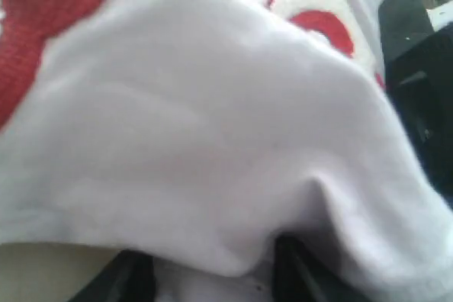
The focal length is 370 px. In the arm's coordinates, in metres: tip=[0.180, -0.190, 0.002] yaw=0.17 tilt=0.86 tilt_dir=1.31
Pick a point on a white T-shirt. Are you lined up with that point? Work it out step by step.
White T-shirt: pixel (194, 146)
Spot straight below the gripper: (212, 266)
Gap right in the image ≈ -0.020 m
Gap up in the image ≈ 0.027 m
Image right, in the arm's axes = (cos(yaw), sin(yaw)) = (cos(0.17), sin(0.17)) = (0.986, 0.169)
Image up, in the arm's axes = (-sin(yaw), cos(yaw)) = (-0.169, 0.986)
Move = gap right × image right + gap up × image up = -0.020 × (0.986, 0.169) + 0.027 × (-0.169, 0.986) = (-0.024, 0.023) m
Target = tip + move = (0.180, -0.190) + (-0.024, 0.023) = (0.156, -0.167) m
Distance to move = √((-0.024)² + 0.023²) = 0.033 m
Lined up (within 0.02 m)? 0.033 ≥ 0.02, so no
